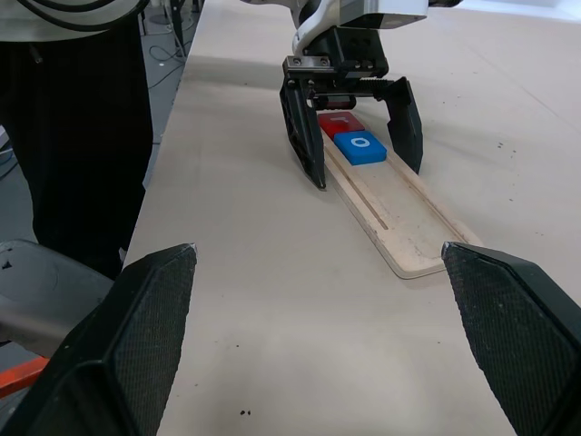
* **the point at (329, 242) behind the point at (250, 320) (depth):** 3.8cm
* **distance camera to the point at (392, 378):** 14.2cm
* **Distance (the point at (329, 242), the point at (250, 320)):** 6.4cm
* **the point at (237, 93) depth (from camera):** 33.4cm
* **the point at (161, 413) distance to camera:** 7.5cm
